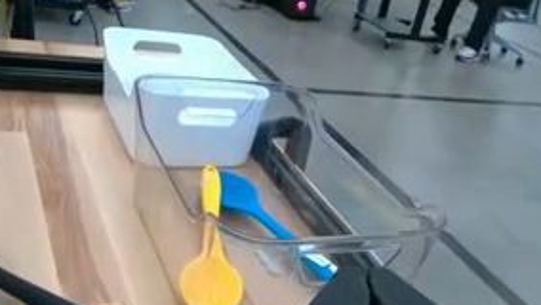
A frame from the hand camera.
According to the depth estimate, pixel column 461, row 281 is 2.18 m from the camera.
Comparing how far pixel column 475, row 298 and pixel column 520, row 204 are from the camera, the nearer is pixel column 475, row 298.
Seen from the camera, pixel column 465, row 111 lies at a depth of 4.01 m.
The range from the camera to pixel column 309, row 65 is 4.18 m.
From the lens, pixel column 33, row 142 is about 0.61 m away.
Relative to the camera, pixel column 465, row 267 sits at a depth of 2.27 m.
